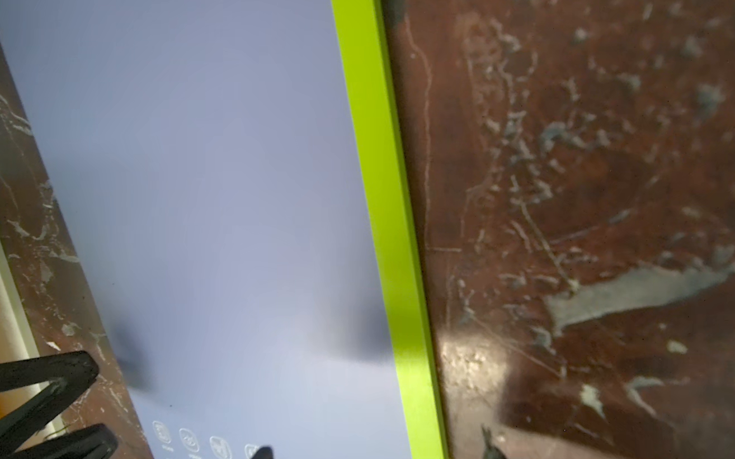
Operator: I'm trying to figure out if the green spine strip seen at [388, 213] or point [65, 182] is closer to the camera. Which?
Robot: the green spine strip seen at [388, 213]
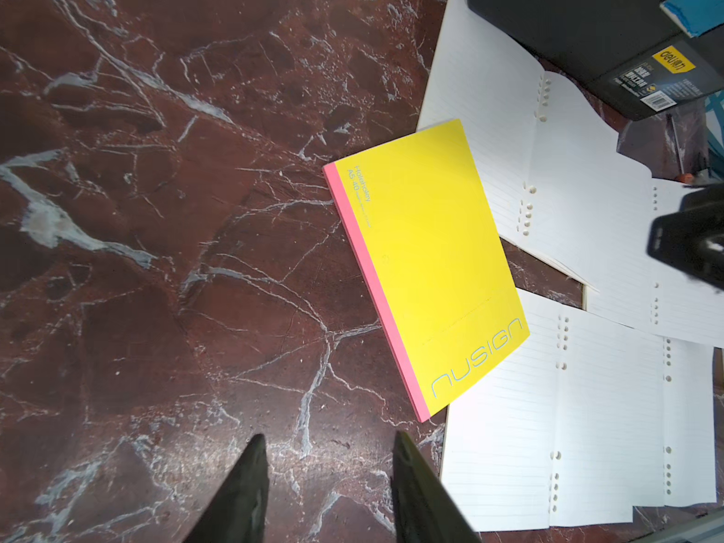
Operator: I'm trying to figure out if the notebook seen at [429, 270] or point [647, 151] is closer to the camera. Which?
Robot: the notebook seen at [429, 270]
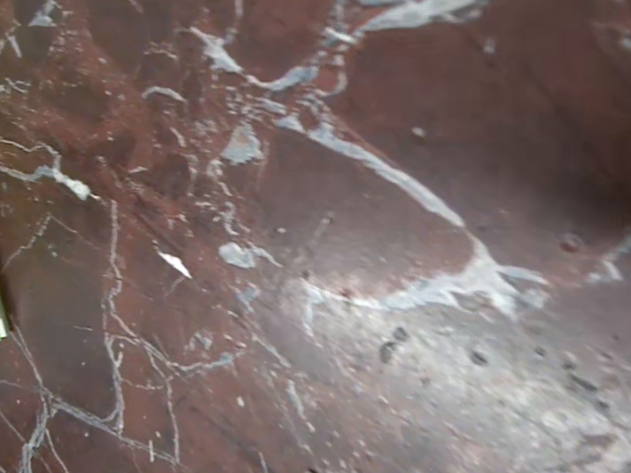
Operator: I'm trying to figure out if point [530, 92] or point [398, 205] is closer to the camera. Which?
Robot: point [530, 92]
